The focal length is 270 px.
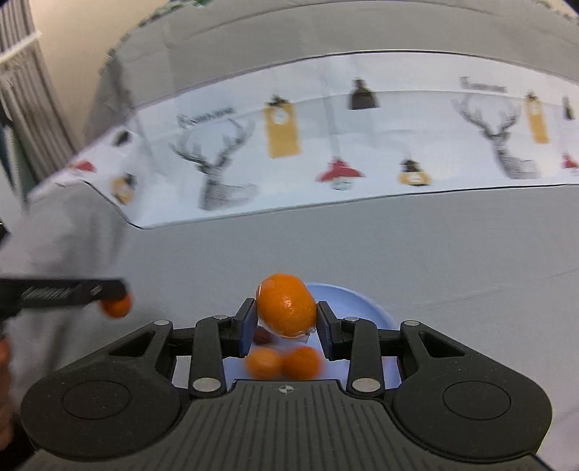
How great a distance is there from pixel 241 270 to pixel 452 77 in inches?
22.17

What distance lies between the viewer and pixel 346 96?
0.47 metres

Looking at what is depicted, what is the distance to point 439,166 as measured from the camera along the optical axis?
0.45 metres

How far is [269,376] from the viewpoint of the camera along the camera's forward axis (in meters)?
0.23

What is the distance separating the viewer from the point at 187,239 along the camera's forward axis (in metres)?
0.46

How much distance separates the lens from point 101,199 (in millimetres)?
436

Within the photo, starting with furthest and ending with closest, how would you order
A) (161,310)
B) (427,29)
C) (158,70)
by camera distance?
(158,70), (427,29), (161,310)

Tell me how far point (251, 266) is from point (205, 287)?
0.236 feet

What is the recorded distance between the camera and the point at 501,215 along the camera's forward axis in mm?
339

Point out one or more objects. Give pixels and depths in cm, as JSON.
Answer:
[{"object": "blue plate", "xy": [356, 303], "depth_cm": 28.0}]

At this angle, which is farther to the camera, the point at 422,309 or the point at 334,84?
the point at 334,84

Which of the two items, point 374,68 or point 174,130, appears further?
point 174,130

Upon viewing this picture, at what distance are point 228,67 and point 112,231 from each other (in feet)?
1.34

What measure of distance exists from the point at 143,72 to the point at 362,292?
0.64 meters

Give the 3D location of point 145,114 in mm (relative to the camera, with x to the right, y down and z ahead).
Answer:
(-329, -298, 524)

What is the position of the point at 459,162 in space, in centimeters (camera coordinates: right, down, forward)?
(33.9, -15.6, 43.7)

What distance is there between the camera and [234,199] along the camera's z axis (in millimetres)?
512

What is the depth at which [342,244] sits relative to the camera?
37.5cm
